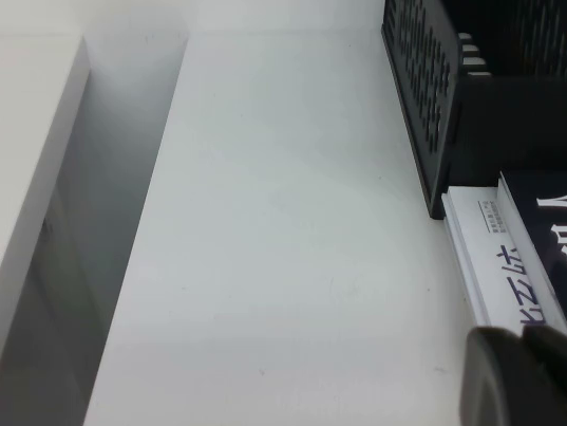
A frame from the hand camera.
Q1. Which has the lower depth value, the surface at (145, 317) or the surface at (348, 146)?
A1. surface at (145, 317)

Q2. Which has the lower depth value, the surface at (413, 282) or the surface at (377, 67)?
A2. surface at (413, 282)

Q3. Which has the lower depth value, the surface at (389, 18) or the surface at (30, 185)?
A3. surface at (30, 185)

